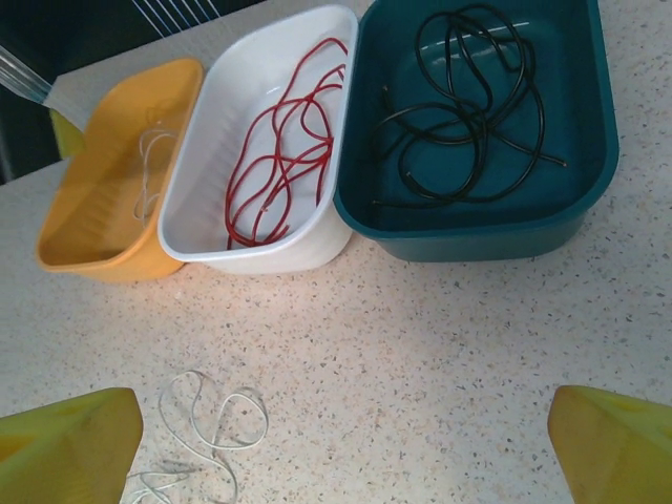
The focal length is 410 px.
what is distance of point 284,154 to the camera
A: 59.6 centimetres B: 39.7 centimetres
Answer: B: 39.7 centimetres
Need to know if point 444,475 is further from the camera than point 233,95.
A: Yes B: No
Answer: B: No
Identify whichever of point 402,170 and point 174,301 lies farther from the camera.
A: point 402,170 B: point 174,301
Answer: B: point 174,301
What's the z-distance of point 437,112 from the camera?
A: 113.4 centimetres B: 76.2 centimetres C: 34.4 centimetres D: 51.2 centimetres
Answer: C: 34.4 centimetres
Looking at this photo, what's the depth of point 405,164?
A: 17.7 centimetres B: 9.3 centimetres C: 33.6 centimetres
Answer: C: 33.6 centimetres
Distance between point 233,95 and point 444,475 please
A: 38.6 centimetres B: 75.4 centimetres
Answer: A: 38.6 centimetres
